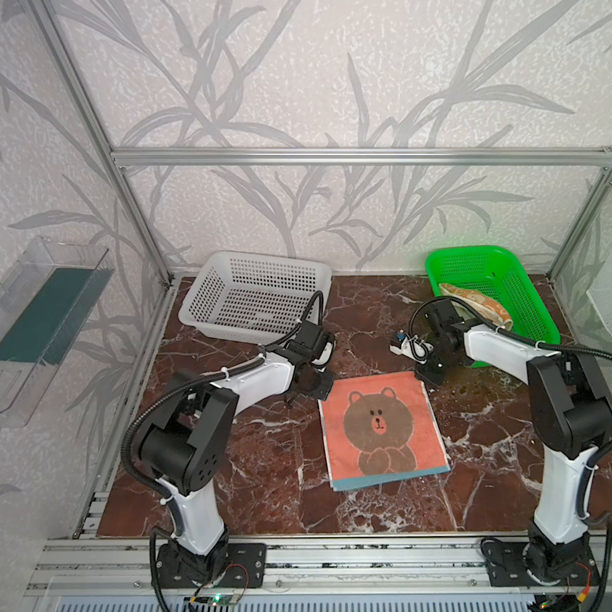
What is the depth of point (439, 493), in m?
0.838
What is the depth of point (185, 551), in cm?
64.6
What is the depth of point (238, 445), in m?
0.903
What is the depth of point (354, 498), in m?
0.834
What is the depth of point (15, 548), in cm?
71.2
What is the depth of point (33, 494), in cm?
75.4
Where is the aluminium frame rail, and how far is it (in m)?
(120, 156), 0.959 m
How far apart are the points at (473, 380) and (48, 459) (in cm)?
93.0
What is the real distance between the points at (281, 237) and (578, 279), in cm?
86.7
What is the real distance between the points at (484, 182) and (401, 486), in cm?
76.6
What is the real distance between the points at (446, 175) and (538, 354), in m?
0.611
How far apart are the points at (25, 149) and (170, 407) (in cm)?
59.4
